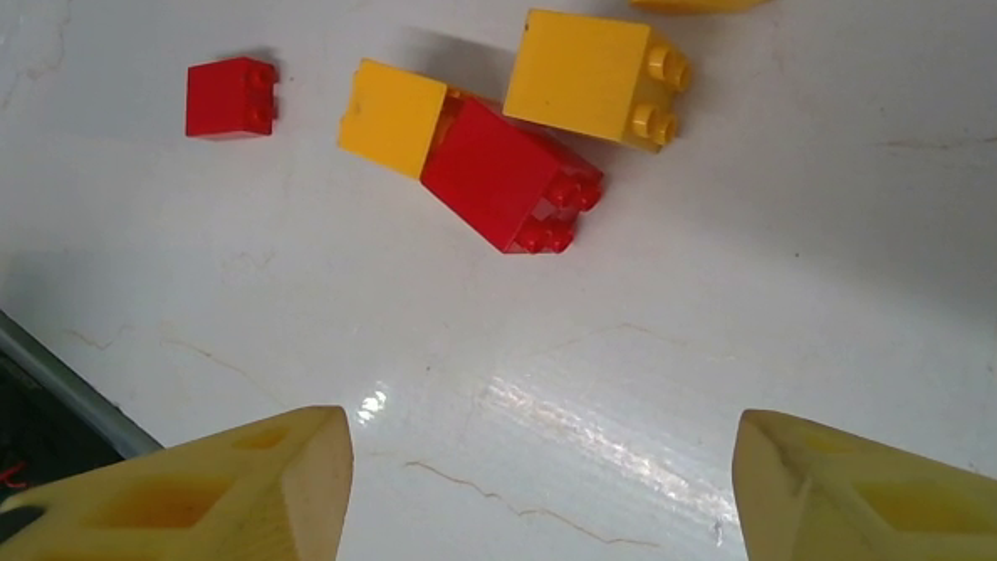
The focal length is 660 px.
How far left or right should I steer the arm to line up with the yellow brick @ x=391, y=116, in m? Format: JSON Count right as positive.
=> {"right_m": -0.048}
Give the depth of the yellow brick @ x=391, y=116 relative to the camera. Give it in m. Format: JSON
=> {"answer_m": 0.212}
How much should the hand move up or down, in its own frame, to line up with the yellow brick @ x=391, y=116, in m? Format: JSON Count down as positive.
=> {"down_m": -0.002}
Does the TCP fall short of the small red brick @ x=230, y=96 after 0.12 meters along its heading? Format: JSON
=> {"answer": true}
the depth at the larger red brick @ x=509, y=177, in m? Format: JSON
=> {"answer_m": 0.190}
